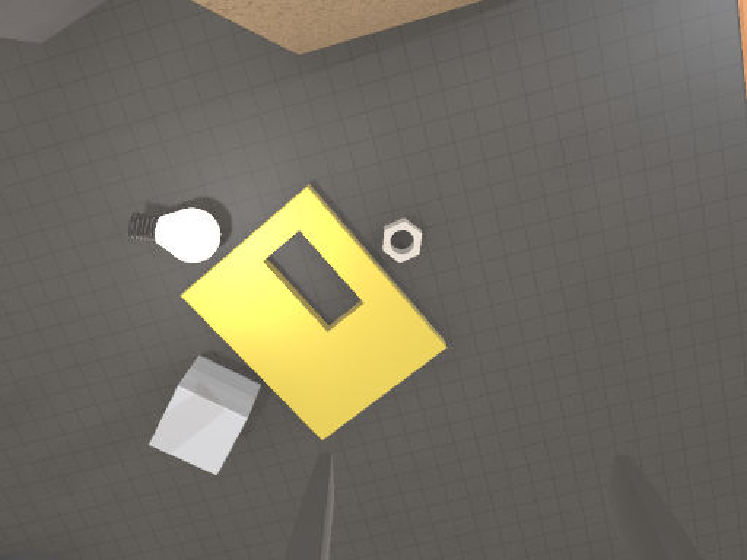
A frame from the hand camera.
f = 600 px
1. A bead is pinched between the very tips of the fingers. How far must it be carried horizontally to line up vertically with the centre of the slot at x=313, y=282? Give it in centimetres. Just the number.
5.7
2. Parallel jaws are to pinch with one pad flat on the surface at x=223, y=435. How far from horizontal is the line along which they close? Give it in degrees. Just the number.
90
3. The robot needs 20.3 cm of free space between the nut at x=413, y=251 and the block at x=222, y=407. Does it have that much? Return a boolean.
False
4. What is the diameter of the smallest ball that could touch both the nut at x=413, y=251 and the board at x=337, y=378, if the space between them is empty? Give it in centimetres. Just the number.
0.8
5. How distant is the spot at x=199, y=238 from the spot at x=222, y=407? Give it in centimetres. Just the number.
8.7
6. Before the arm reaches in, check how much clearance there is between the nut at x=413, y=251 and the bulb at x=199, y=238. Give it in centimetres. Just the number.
8.4
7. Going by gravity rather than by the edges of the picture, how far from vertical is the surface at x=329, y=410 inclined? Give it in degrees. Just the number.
90
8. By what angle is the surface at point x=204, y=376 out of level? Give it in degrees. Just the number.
90
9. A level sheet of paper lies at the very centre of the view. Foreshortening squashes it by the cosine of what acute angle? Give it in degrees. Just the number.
17
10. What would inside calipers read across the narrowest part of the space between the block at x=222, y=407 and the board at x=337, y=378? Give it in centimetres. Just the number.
0.7
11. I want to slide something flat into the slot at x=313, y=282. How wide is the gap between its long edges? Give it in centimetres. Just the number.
2.6
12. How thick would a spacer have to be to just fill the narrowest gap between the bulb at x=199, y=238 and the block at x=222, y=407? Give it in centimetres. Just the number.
5.9
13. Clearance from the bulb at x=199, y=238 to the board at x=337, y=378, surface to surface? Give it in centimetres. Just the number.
0.6
